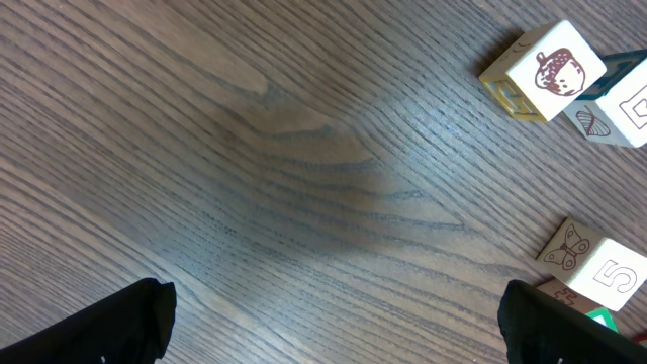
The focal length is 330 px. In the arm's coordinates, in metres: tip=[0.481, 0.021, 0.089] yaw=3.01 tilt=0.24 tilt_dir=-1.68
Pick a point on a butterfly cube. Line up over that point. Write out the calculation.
Butterfly cube: pixel (598, 267)
Going straight down, the gripper lands at: (323, 207)
Gap right in the picture ≈ 0.135 m
Gap up in the picture ≈ -0.019 m
Picture right, in the arm's axes = (cos(yaw), sin(yaw)) = (cos(3.01), sin(3.01)) = (-0.991, 0.131)
Picture up, in the arm's axes = (-sin(yaw), cos(yaw)) = (-0.131, -0.991)
Move = gap right × picture right + gap up × picture up = 0.135 × (-0.991, 0.131) + (-0.019) × (-0.131, -0.991) = (-0.131, 0.037) m
Goal = tip + move = (0.481, 0.021) + (-0.131, 0.037) = (0.350, 0.058) m
Distance to move = √((-0.131)² + 0.037²) = 0.136 m
Already lined up (within 0.02 m)? 0.136 ≥ 0.02, so no
